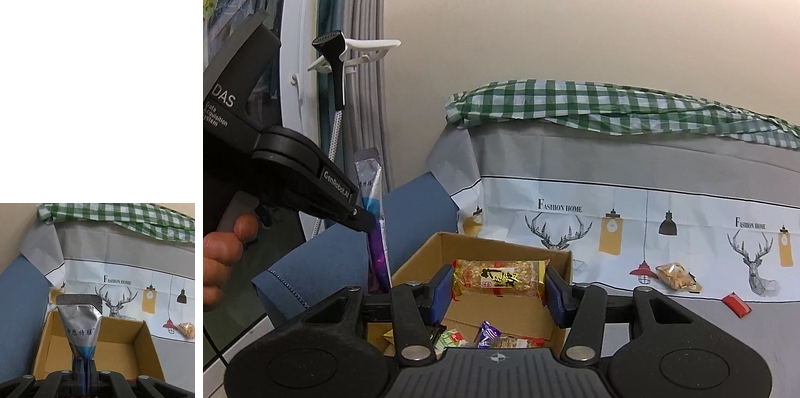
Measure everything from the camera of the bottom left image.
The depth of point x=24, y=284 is 50.3 cm.
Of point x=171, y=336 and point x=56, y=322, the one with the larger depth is point x=171, y=336.
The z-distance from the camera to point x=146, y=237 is 67.6 cm.
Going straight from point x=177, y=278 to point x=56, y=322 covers 56.5 cm.
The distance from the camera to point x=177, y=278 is 73.8 cm.
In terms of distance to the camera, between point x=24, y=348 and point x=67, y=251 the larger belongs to point x=67, y=251.
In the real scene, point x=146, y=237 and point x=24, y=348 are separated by 60.7 cm, point to point.
